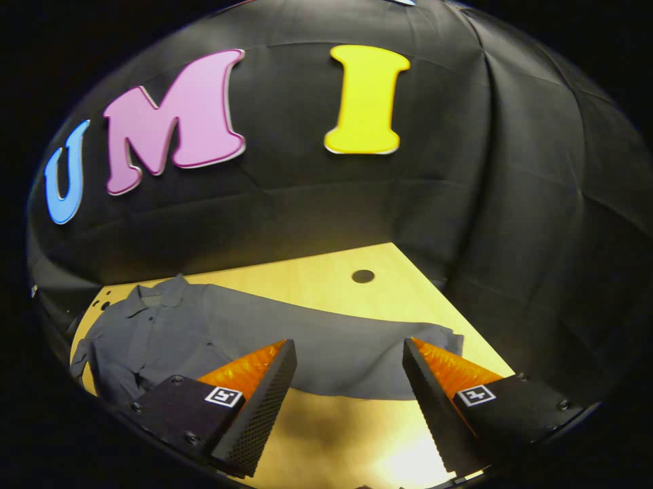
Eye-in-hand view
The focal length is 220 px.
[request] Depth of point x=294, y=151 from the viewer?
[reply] Around 39.7 centimetres.
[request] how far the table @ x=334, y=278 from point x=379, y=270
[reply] Around 10.8 centimetres.
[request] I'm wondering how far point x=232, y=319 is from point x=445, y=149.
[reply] Around 64.6 centimetres.
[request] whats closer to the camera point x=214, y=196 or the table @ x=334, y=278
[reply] Point x=214, y=196.
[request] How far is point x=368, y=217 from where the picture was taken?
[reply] Around 54.2 centimetres.
